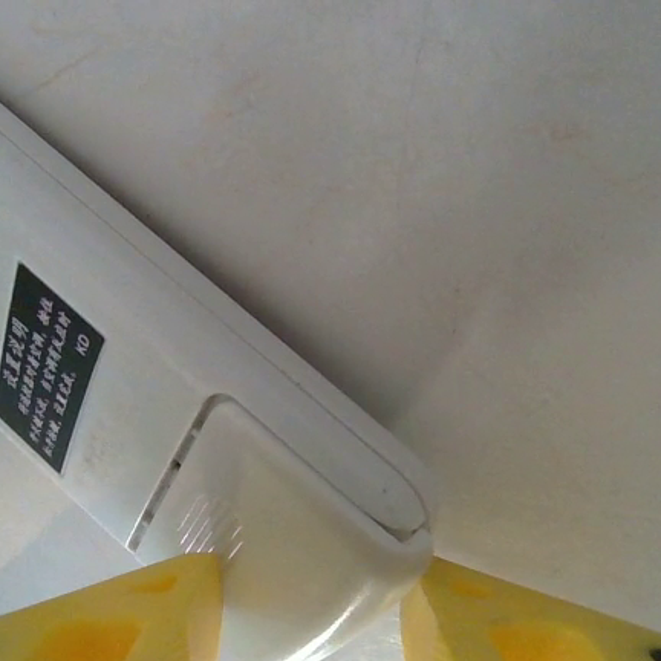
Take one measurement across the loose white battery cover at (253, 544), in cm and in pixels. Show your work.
Actual size ≈ 3.4 cm
Endpoints: (169, 489), (368, 620)
Size in pixels = √((368 − 169)² + (620 − 489)²) = 238 px
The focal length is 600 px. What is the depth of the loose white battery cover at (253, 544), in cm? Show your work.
Distance from the camera = focal length × actual size / size in pixels = 600 × 3.4 / 238 = 8.6 cm
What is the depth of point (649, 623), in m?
0.09
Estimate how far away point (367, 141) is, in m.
0.07
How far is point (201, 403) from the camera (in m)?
0.08
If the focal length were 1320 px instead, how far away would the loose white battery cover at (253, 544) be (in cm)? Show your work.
Distance from the camera = focal length × actual size / size in pixels = 1320 × 3.4 / 238 = 18.9 cm
